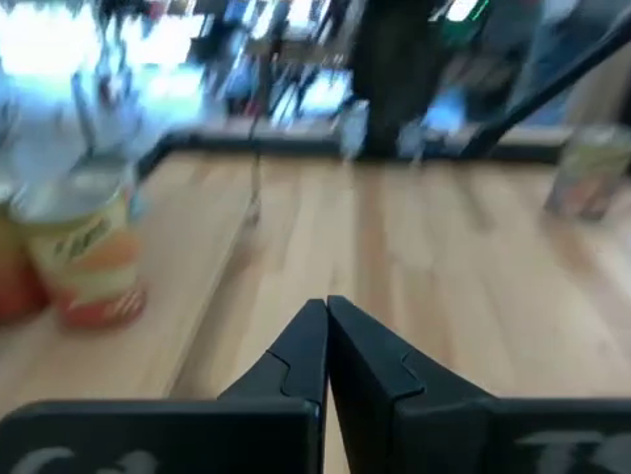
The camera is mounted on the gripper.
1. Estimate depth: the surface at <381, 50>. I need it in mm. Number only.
303
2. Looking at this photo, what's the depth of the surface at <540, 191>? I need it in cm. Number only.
61.5
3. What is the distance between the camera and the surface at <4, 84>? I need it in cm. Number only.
329.8
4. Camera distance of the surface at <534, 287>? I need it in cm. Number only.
43.0
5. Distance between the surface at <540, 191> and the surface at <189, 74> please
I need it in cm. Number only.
330.6
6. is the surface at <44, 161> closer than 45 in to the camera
no
